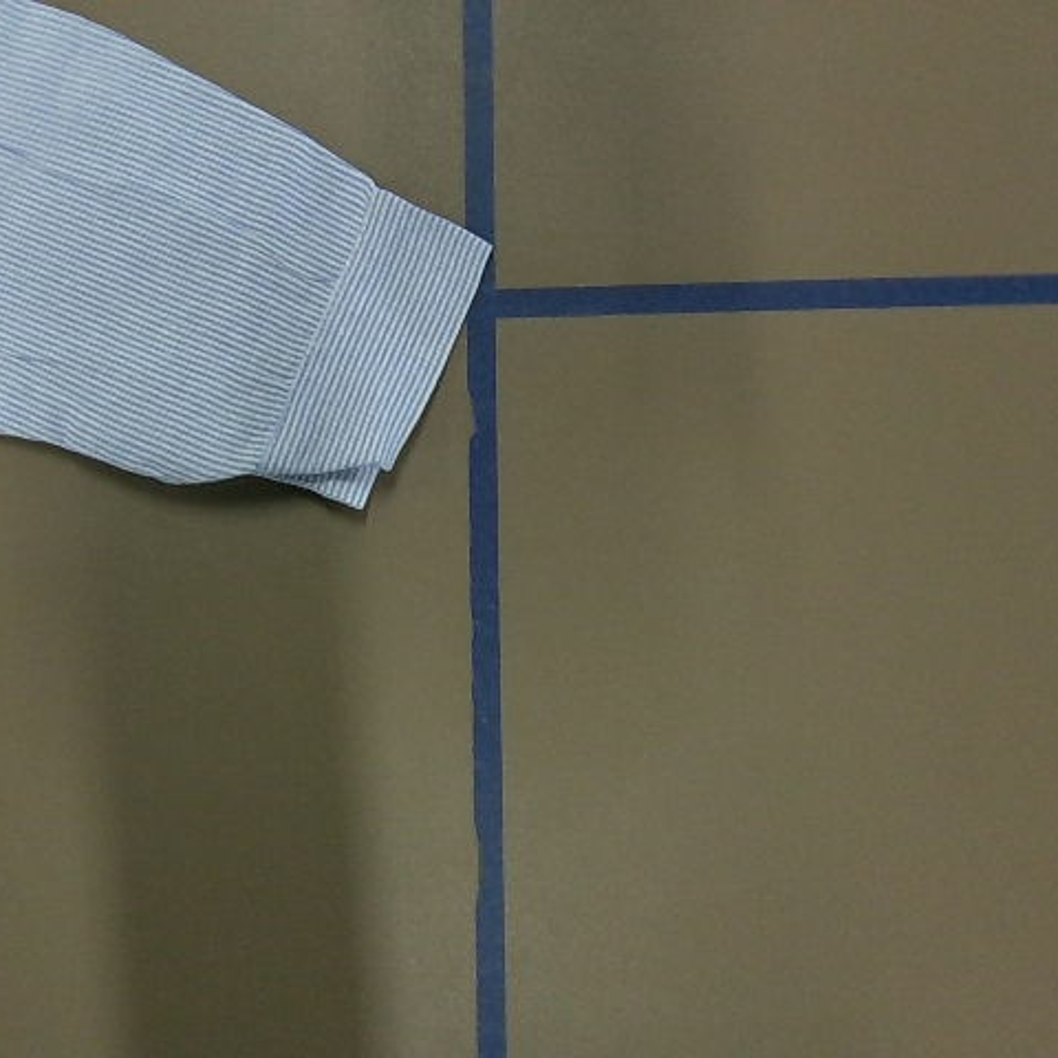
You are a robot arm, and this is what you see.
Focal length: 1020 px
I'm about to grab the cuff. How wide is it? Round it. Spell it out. Four centimetres.
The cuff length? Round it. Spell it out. Ten centimetres.
